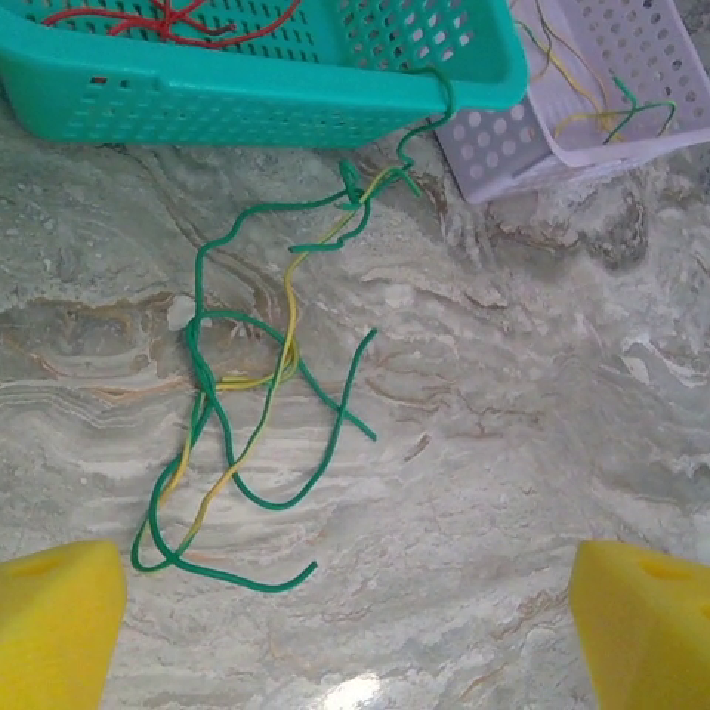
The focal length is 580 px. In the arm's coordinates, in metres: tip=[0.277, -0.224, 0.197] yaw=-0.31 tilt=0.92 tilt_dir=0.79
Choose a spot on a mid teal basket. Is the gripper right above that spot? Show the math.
Mid teal basket: at (323, 82)
Going straight down, the gripper lands at: (134, 566)
Offset right in the image ≈ 0.033 m
Offset up in the image ≈ 0.176 m
Image right, in the arm's axes = (cos(yaw), sin(yaw)) = (cos(-0.31), sin(-0.31)) = (0.952, -0.305)
Image up, in the arm's axes = (-sin(yaw), cos(yaw)) = (0.305, 0.952)
Move = offset right × image right + offset up × image up = 0.033 × (0.952, -0.305) + 0.176 × (0.305, 0.952) = (0.085, 0.157) m
New position = tip + move = (0.277, -0.224) + (0.085, 0.157) = (0.362, -0.067) m
Distance to move = √(0.085² + 0.157²) = 0.179 m
Lined up (within 0.02 m)? 0.179 ≥ 0.02, so no
